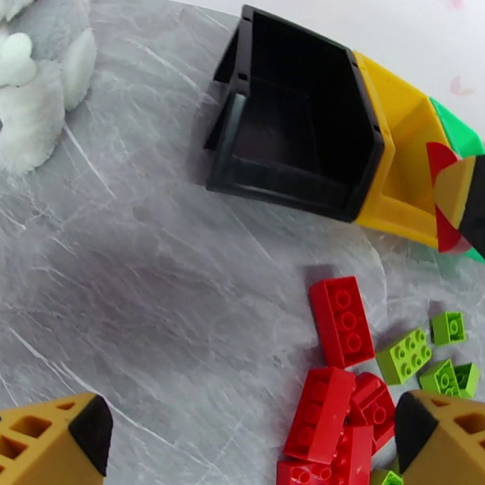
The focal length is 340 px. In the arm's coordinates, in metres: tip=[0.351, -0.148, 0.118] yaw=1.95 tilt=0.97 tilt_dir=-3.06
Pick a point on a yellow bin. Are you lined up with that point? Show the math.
Yellow bin: at (398, 206)
Where the gripper would land if it went straight down: (182, 401)
Error right in the picture ≈ 0.158 m
Error up in the picture ≈ 0.149 m
Picture right, in the arm's axes = (cos(yaw), sin(yaw)) = (cos(1.95), sin(1.95)) = (-0.370, 0.929)
Picture up, in the arm's axes = (-sin(yaw), cos(yaw)) = (-0.929, -0.370)
Move = error right × picture right + error up × picture up = 0.158 × (-0.370, 0.929) + 0.149 × (-0.929, -0.370) = (-0.197, 0.092) m
Target = tip + move = (0.351, -0.148) + (-0.197, 0.092) = (0.154, -0.056) m
Length of the move = √((-0.197)² + 0.092²) = 0.217 m
Lined up (within 0.02 m)? 0.217 ≥ 0.02, so no
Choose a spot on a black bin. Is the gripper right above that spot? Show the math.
Black bin: at (296, 140)
Where the gripper would land if it went straight down: (182, 401)
Error right in the picture ≈ 0.086 m
Error up in the picture ≈ 0.225 m
Picture right, in the arm's axes = (cos(yaw), sin(yaw)) = (cos(1.95), sin(1.95)) = (-0.370, 0.929)
Picture up, in the arm's axes = (-sin(yaw), cos(yaw)) = (-0.929, -0.370)
Move = error right × picture right + error up × picture up = 0.086 × (-0.370, 0.929) + 0.225 × (-0.929, -0.370) = (-0.241, -0.003) m
Target = tip + move = (0.351, -0.148) + (-0.241, -0.003) = (0.110, -0.151) m
Length of the move = √((-0.241)² + (-0.003)²) = 0.241 m
Lined up (within 0.02 m)? 0.241 ≥ 0.02, so no
